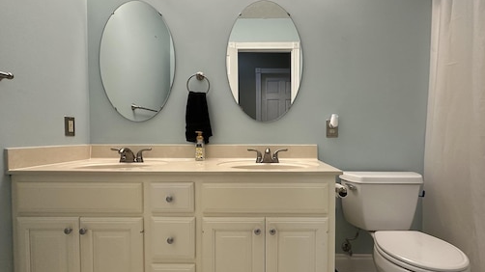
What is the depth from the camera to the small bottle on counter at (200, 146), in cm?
157.5
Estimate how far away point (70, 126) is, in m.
1.48
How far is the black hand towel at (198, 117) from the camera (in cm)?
160.4
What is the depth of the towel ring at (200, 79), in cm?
164.0
